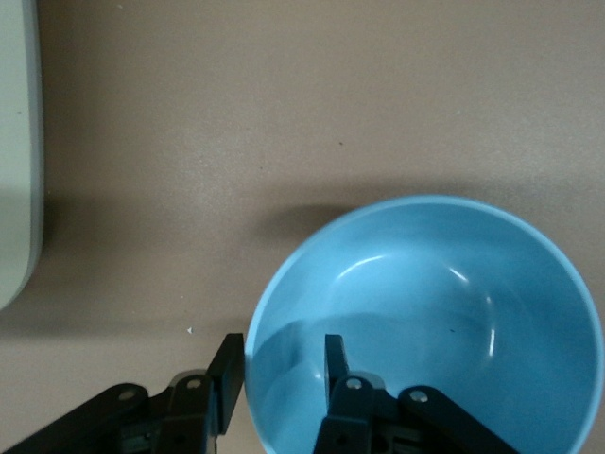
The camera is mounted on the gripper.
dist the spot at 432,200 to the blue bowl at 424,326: 75 mm
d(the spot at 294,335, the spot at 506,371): 97 mm
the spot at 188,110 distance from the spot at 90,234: 79 mm
